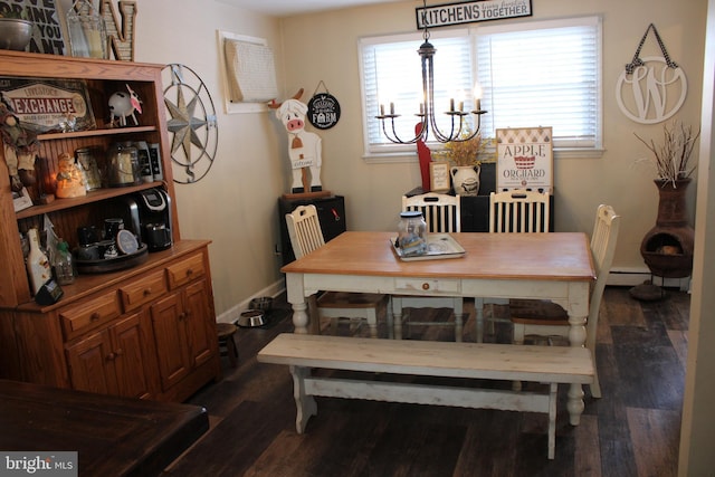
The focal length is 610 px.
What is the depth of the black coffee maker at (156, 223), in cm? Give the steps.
Opposite edges: (151, 188), (159, 250)
Actual size ≈ 34.3 cm
Size in the image = √((159 - 151)² + (250 - 188)²) = 63 px
Distance from the camera = focal length × actual size / size in the image = 610 × 34.3 / 63 = 332.1 cm
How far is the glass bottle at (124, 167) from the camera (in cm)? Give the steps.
Opposite edges: (125, 142), (125, 186)
Actual size ≈ 23.4 cm
Size in the image = 186 - 142 = 44 px
Distance from the camera = focal length × actual size / size in the image = 610 × 23.4 / 44 = 324.4 cm
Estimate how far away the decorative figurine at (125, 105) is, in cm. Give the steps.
Opposite edges: (126, 84), (126, 126)
Actual size ≈ 22.2 cm
Size in the image = 126 - 84 = 42 px
Distance from the camera = focal length × actual size / size in the image = 610 × 22.2 / 42 = 322.4 cm
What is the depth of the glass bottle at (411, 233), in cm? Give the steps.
Opposite edges: (411, 211), (411, 256)
Actual size ≈ 23.6 cm
Size in the image = 256 - 211 = 45 px
Distance from the camera = focal length × actual size / size in the image = 610 × 23.6 / 45 = 319.9 cm
